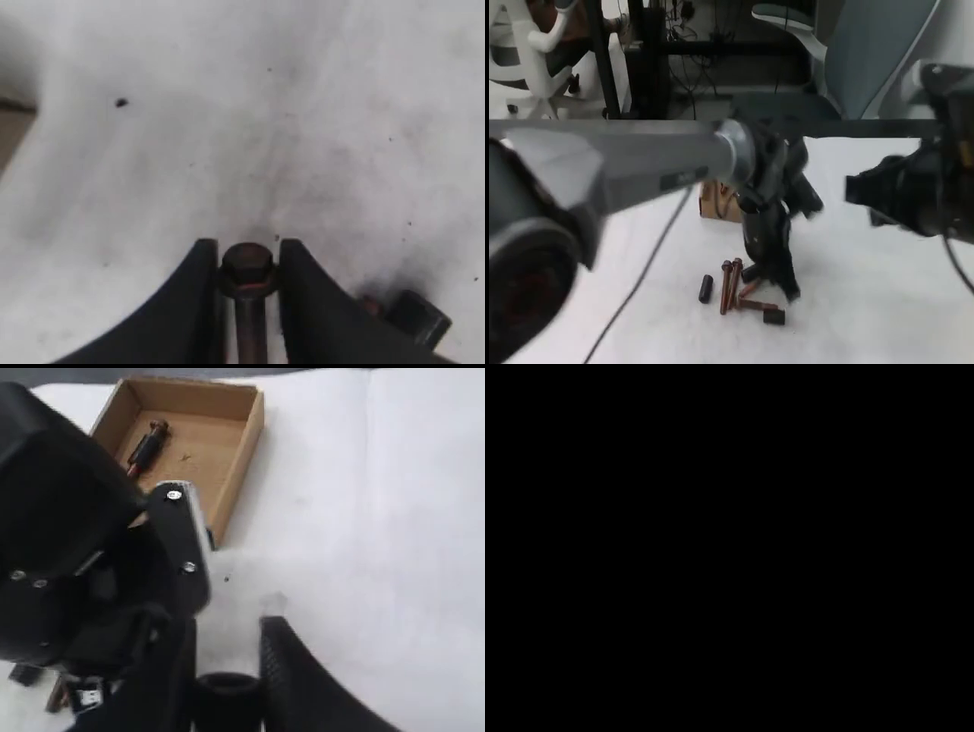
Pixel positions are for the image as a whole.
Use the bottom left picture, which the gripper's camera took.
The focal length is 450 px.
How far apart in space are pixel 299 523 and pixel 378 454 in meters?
0.100

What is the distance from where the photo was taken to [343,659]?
340mm

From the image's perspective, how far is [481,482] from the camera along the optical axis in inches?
15.17

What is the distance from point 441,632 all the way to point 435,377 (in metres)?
0.256

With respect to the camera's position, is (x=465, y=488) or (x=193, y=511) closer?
(x=193, y=511)

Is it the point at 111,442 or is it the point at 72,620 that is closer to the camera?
the point at 72,620

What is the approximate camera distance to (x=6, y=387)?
0.151 m

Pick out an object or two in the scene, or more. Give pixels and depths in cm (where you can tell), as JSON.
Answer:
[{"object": "black sleeve", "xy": [227, 720], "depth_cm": 10.2}, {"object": "cardboard box", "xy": [238, 446]}]

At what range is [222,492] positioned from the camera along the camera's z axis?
0.372 m

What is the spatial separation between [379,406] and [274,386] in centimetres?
11.1

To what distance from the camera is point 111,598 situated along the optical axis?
0.206 meters

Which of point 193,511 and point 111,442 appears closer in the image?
point 193,511

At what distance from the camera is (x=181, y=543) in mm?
201

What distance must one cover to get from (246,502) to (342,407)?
0.141 metres

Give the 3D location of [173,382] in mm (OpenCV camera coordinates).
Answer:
(-70, -169, 447)

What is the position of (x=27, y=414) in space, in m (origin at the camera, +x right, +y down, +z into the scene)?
(-0.070, -0.044, 0.143)

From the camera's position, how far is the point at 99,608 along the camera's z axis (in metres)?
0.207

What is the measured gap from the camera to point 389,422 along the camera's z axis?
1.406 ft
